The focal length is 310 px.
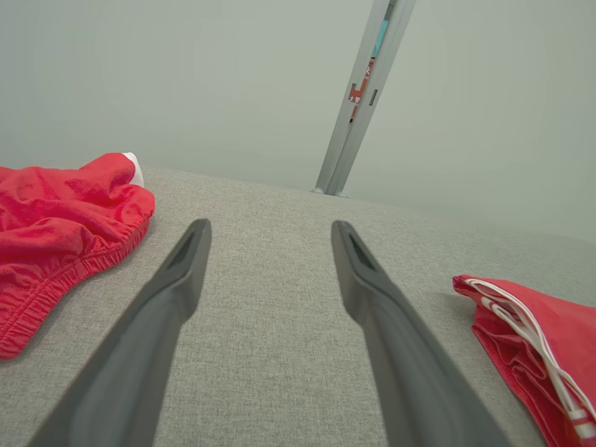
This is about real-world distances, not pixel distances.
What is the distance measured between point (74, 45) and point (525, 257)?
879 millimetres

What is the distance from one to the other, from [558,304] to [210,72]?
0.658 meters

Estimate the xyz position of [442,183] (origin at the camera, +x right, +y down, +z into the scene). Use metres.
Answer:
(0.376, -0.107, 0.835)

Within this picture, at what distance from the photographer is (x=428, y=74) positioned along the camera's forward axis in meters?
0.680

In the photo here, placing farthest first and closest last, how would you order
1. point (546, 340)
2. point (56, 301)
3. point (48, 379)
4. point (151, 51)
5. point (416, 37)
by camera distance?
point (416, 37) > point (151, 51) > point (546, 340) > point (56, 301) > point (48, 379)

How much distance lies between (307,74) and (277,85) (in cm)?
6.6

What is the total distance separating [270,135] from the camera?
0.704 m

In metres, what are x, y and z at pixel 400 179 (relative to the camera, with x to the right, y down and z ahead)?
(0.263, -0.116, 0.812)

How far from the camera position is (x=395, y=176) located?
80.6 cm

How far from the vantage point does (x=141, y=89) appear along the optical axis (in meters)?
0.609

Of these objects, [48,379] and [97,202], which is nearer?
[48,379]

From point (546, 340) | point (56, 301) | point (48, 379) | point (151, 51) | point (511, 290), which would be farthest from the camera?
point (151, 51)

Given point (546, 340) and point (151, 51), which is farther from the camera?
point (151, 51)

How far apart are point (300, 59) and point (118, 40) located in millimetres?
376

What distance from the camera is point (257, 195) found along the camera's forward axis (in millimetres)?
412

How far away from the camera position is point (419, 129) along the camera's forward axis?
74.5 centimetres

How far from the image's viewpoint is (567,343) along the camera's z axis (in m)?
0.243

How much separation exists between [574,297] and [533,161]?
0.570m

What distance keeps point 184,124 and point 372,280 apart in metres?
0.690

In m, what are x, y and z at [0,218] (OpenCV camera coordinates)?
(-0.200, -0.003, 0.177)

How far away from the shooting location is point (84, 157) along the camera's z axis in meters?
0.665

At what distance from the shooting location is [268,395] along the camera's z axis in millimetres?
193

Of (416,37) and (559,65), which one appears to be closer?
(416,37)
